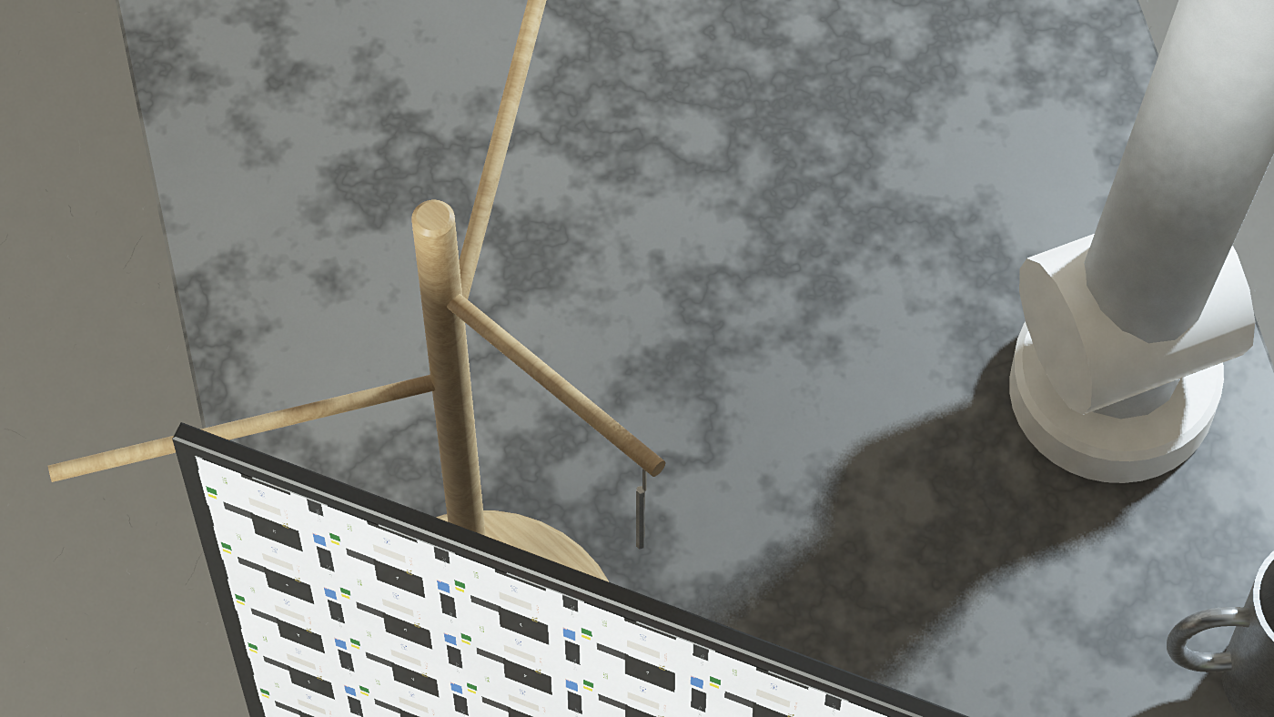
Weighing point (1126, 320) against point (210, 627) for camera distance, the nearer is point (1126, 320).
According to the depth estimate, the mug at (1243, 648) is 1.72 m from the camera.
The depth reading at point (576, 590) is 1.29 m.
